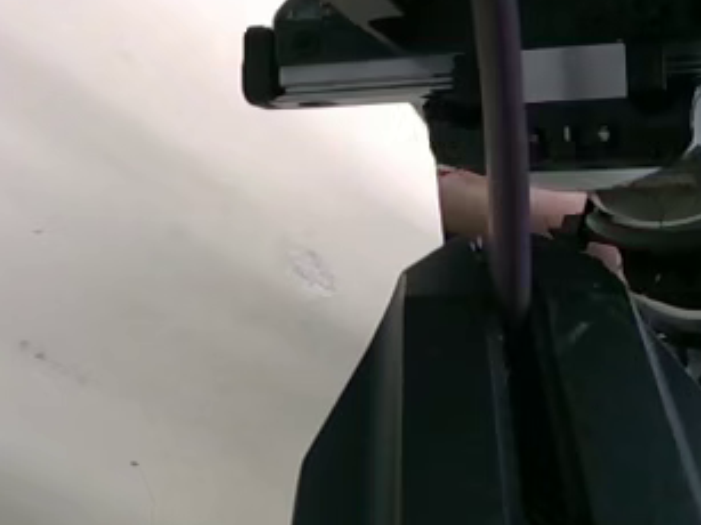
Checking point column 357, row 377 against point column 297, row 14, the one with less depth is point column 357, row 377.
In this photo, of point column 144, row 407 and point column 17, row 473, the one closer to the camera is point column 17, row 473.
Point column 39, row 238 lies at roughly 25.9 cm from the camera.
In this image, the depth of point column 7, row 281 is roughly 24.1 cm.
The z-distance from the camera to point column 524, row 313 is 7.5 cm.
